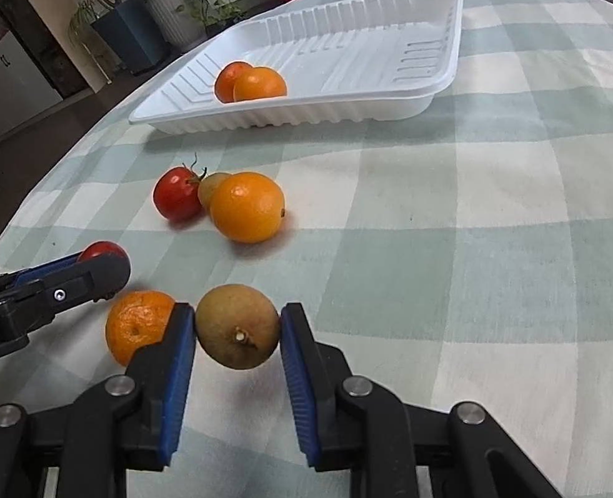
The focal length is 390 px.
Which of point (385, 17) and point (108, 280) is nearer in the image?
point (108, 280)

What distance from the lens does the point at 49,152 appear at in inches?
84.31

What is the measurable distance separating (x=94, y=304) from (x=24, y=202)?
281mm

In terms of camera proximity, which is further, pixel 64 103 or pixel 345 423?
pixel 64 103

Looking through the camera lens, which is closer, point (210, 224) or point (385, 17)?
point (210, 224)

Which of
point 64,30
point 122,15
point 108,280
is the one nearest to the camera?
point 108,280

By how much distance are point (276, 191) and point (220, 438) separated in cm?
11.5

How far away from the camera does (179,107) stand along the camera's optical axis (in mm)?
338

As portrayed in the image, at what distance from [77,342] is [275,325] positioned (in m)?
0.149

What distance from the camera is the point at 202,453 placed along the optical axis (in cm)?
13.0

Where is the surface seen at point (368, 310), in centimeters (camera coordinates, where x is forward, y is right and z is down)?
(15.0, 2.5, 2.4)

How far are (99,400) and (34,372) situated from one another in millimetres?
174

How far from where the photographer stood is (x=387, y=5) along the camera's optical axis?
0.989 feet

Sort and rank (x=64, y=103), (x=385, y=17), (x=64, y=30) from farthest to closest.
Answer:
(x=64, y=103), (x=64, y=30), (x=385, y=17)

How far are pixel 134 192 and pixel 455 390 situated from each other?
10.40 inches

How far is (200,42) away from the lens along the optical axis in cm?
212.6

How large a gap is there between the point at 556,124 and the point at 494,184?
0.061 m

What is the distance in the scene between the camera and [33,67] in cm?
247.8

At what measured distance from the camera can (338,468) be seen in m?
0.073

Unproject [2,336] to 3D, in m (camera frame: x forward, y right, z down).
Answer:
(0.103, -0.107, 0.035)

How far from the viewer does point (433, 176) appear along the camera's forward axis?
180 millimetres

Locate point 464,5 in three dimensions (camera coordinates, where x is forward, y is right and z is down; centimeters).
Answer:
(29.4, 16.5, -22.5)

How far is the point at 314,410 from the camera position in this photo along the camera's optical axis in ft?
0.257
